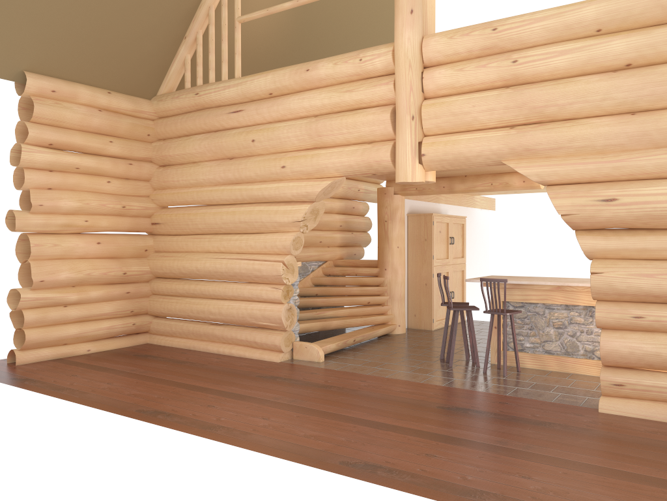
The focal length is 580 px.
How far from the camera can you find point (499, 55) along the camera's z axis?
694 centimetres

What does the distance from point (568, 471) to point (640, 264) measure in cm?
255

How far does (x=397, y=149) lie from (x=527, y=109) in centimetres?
167

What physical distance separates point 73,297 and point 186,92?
3904mm

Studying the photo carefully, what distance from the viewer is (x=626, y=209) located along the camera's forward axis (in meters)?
6.03

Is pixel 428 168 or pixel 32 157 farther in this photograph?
pixel 32 157

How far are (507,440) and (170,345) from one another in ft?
21.5

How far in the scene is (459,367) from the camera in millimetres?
8371

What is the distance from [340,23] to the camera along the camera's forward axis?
12.4 meters

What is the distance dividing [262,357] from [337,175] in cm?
304

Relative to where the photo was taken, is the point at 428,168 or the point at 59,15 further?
the point at 59,15

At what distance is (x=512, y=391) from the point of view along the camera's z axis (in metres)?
7.05

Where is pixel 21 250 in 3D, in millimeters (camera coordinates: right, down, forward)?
(-4890, -5, 9062)

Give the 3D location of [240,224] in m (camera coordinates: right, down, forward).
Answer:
(-1.50, -0.41, 9.32)

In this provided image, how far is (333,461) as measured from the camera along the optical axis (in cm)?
480

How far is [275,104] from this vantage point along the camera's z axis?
8.84m

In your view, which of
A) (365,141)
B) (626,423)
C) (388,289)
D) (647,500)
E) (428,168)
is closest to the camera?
(647,500)

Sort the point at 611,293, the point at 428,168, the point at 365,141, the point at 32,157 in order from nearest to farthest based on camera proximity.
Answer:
the point at 611,293 < the point at 428,168 < the point at 365,141 < the point at 32,157

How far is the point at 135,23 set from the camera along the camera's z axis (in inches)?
366

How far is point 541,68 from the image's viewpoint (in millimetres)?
6634

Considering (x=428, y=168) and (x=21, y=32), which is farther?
(x=21, y=32)

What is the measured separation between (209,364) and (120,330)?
7.61 ft

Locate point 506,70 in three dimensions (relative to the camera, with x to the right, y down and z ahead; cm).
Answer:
(205, -214, 685)
